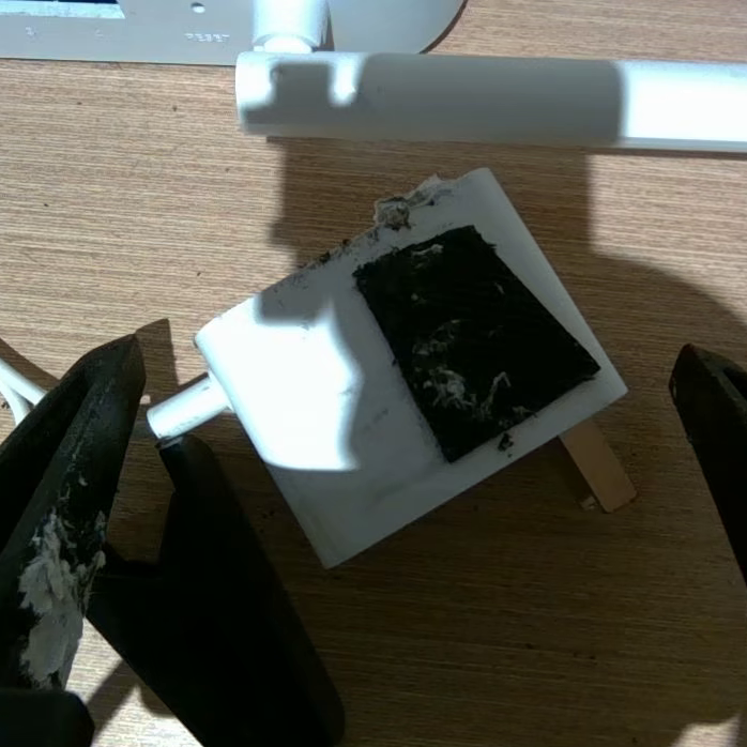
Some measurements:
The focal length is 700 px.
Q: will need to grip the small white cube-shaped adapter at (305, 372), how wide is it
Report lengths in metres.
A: ~0.052 m
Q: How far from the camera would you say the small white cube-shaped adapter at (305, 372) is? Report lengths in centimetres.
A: ~10.4 cm
